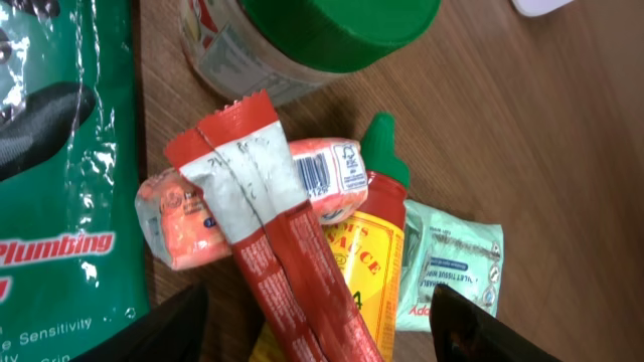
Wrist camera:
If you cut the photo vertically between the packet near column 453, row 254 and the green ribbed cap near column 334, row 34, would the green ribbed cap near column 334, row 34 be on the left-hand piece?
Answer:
yes
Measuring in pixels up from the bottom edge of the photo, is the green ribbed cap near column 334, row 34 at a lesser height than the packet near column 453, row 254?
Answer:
no
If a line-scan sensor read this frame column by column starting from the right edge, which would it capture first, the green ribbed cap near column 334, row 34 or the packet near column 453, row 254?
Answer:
the packet
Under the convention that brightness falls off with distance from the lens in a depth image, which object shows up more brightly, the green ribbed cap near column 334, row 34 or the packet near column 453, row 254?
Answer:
the green ribbed cap
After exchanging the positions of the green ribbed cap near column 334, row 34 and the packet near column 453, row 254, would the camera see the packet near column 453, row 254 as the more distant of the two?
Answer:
no
